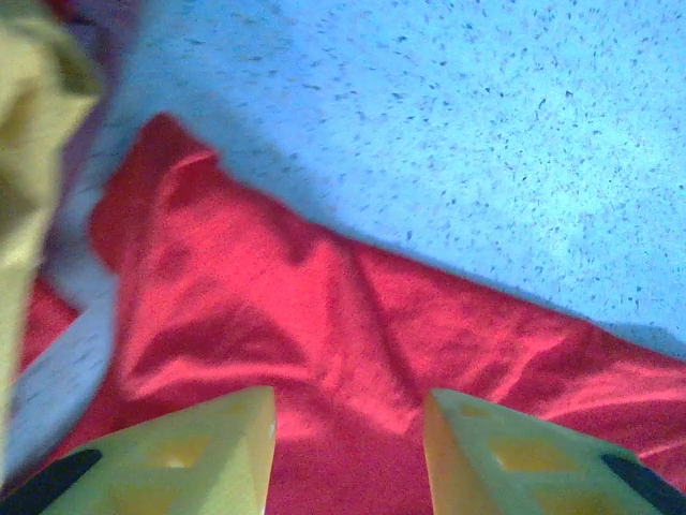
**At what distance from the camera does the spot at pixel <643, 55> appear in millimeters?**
approx. 237 mm

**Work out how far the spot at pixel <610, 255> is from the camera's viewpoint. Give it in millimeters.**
approx. 252 mm

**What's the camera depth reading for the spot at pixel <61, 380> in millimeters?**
approx. 169 mm

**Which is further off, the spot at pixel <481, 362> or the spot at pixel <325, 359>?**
the spot at pixel <481, 362>

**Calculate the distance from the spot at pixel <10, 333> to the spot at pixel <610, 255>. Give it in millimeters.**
approx. 292 mm

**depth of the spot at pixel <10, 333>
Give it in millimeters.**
approx. 118 mm

